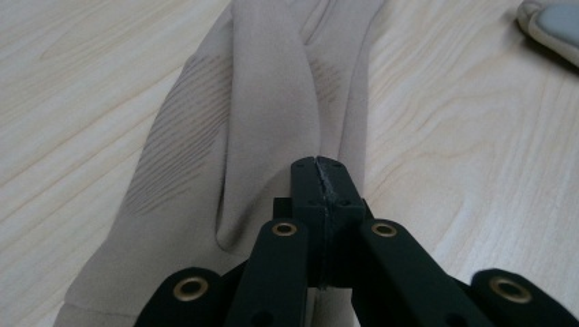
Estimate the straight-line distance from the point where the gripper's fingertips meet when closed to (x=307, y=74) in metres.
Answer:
0.043

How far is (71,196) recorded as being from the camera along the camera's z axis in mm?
114

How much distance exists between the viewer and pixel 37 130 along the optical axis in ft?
0.413

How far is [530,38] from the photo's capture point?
16.2 centimetres

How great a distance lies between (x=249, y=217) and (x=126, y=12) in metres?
0.139

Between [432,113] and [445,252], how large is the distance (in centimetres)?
6.3

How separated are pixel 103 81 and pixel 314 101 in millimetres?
102

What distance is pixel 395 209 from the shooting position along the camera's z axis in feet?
0.381

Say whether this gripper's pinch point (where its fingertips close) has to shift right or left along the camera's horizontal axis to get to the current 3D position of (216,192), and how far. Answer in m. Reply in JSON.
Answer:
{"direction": "left", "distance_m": 0.034}

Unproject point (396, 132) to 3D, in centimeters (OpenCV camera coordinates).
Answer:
(4.8, -1.4, 13.2)

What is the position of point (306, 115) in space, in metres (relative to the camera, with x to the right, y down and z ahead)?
(0.006, -0.018, 0.110)

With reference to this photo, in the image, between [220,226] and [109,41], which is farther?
[109,41]

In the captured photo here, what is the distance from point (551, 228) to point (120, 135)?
0.179 metres

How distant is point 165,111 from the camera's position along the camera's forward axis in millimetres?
114

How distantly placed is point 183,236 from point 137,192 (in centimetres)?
2.4

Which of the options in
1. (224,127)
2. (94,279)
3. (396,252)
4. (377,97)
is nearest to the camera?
(396,252)

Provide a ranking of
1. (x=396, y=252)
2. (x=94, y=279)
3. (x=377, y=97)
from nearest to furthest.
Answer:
(x=396, y=252)
(x=94, y=279)
(x=377, y=97)

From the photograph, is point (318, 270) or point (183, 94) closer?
point (318, 270)

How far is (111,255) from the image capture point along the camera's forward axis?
8.8 cm

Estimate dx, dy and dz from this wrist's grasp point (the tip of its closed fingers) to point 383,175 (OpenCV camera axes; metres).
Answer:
(0.029, -0.003, 0.009)

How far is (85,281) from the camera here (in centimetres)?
8.7

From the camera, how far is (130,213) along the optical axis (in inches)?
3.86

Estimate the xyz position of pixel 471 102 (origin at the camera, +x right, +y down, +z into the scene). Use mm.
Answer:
(87, -29, 141)

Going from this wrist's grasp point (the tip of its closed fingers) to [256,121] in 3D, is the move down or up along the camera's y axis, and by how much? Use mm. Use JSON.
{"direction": "up", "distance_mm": 22}

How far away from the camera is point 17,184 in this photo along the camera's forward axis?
0.378 ft

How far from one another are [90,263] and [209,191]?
1.77 inches

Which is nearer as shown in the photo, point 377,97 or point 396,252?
point 396,252
